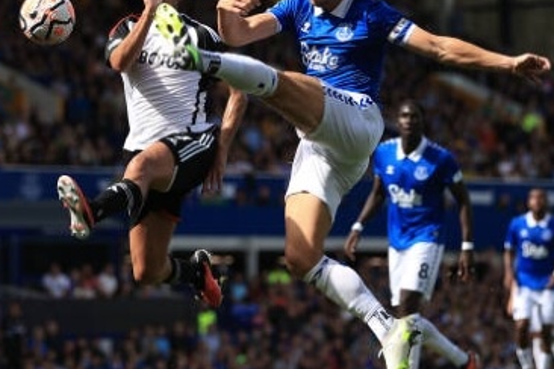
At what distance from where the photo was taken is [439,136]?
41225mm

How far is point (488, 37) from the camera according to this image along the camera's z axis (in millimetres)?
54189

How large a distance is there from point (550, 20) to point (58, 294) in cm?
2786

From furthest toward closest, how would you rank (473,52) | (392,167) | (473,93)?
(473,93), (392,167), (473,52)

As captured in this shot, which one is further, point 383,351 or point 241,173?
point 241,173

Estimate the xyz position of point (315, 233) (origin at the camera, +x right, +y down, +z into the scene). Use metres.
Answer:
(0.23, 0.29, 11.30)

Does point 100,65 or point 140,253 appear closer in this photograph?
point 140,253

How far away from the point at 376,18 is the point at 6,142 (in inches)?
830

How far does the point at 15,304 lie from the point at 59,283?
3.03 metres

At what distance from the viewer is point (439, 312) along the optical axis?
3410 centimetres

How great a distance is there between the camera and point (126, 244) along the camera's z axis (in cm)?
3355

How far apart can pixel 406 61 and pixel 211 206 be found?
12252 millimetres

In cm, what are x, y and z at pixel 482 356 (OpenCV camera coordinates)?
(353, 296, 3303)

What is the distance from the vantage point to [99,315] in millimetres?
28123

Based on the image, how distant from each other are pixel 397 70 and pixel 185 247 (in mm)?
10024

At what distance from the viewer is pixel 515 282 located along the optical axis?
25.0m

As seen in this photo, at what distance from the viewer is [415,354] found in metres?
17.4

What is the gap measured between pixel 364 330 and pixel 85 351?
6.06 metres

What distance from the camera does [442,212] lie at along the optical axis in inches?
695

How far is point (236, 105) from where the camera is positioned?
1213cm

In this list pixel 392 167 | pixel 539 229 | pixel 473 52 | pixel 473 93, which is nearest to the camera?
pixel 473 52

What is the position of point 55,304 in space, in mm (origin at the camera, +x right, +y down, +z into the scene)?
(-3199, 1736, 27687)

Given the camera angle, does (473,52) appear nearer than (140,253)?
Yes
